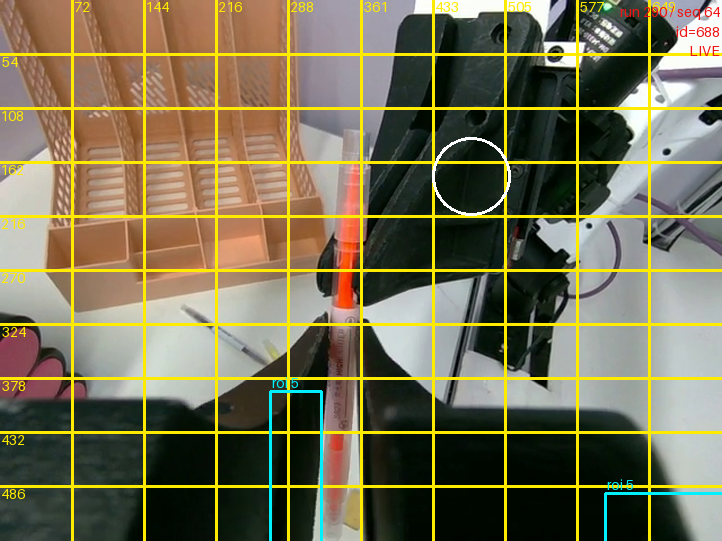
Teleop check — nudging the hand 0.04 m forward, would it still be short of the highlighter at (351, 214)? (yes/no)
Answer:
No
